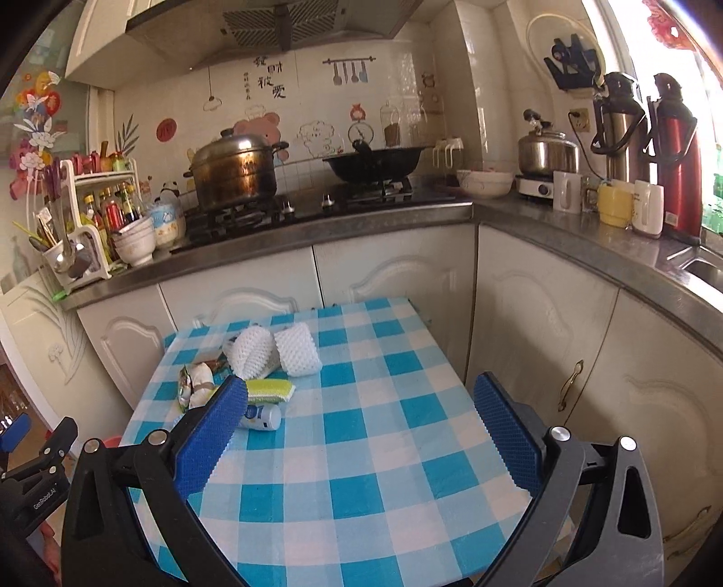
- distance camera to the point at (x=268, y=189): 0.732 m
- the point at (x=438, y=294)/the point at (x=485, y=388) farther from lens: the point at (x=438, y=294)
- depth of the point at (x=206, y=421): 0.076 m
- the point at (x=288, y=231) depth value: 0.558 m
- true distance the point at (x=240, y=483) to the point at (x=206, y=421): 0.288 m
